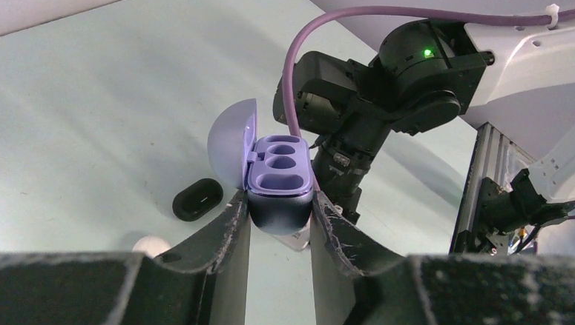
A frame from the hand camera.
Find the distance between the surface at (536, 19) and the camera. 251 millimeters
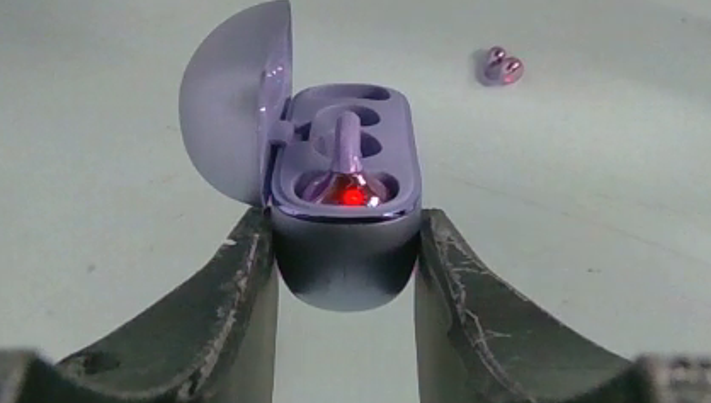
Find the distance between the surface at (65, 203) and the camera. 467 millimeters
